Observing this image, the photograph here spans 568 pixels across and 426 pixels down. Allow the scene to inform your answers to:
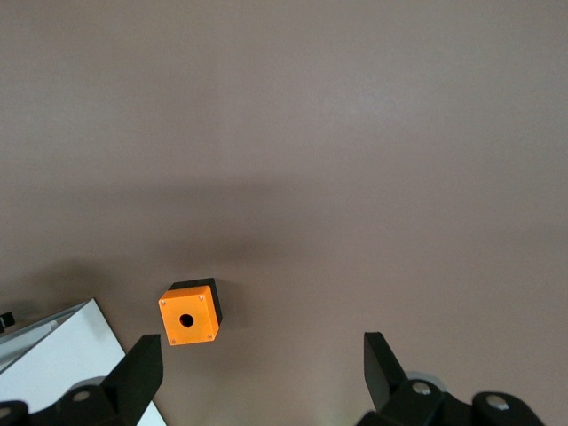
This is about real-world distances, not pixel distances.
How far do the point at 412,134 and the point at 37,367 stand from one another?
0.592 meters

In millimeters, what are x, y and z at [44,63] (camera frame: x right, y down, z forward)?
(-353, -221, 498)

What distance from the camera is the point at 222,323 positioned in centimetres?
58.4

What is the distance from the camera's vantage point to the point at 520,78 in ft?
1.570

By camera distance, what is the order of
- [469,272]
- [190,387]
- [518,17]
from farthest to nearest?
[190,387], [469,272], [518,17]

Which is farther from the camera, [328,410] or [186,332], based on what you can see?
[328,410]

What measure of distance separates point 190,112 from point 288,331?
387mm

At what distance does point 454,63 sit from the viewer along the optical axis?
1.567ft

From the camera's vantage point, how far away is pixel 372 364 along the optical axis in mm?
135

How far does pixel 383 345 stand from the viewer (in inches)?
5.28

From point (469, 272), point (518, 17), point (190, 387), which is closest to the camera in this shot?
point (518, 17)

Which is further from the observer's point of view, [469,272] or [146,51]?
[469,272]

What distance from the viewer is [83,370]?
1.631ft

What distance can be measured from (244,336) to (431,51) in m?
0.529

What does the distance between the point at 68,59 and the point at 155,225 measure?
272 millimetres

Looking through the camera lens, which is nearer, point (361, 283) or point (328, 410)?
point (361, 283)

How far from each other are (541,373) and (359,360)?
1.019ft

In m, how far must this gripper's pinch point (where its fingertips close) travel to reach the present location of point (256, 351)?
0.467

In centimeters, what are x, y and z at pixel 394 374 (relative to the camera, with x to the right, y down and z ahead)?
(3.6, 5.4, 11.5)

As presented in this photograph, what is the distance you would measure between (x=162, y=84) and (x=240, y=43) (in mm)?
129

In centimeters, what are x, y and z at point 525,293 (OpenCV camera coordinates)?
(38.8, 12.8, 55.1)

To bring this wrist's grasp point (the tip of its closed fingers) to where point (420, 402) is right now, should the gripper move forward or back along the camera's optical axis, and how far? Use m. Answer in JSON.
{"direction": "back", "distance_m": 0.066}

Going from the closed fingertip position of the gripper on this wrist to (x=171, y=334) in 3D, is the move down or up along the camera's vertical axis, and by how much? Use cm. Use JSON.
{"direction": "down", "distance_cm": 12.4}

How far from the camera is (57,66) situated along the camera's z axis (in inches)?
19.61

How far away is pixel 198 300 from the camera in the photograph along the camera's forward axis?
1.676 feet

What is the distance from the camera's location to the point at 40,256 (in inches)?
22.26

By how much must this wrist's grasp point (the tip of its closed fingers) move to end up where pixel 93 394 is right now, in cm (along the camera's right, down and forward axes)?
(-4.8, -0.5, -6.0)
